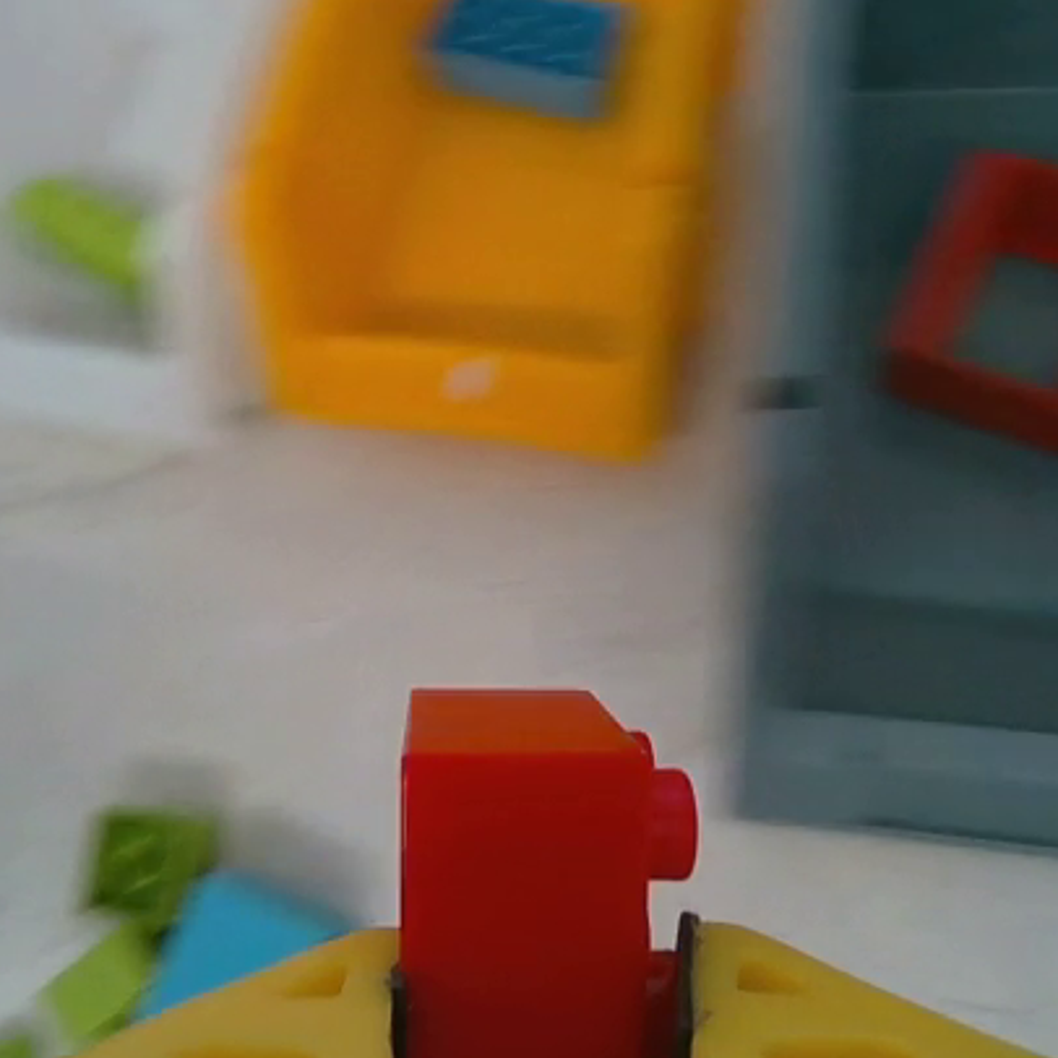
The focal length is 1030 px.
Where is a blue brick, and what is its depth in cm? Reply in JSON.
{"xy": [540, 50], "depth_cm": 33.4}
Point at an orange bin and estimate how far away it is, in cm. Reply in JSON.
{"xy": [475, 269], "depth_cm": 34.3}
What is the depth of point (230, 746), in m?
0.323
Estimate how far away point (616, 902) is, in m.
0.080
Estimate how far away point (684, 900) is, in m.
0.284
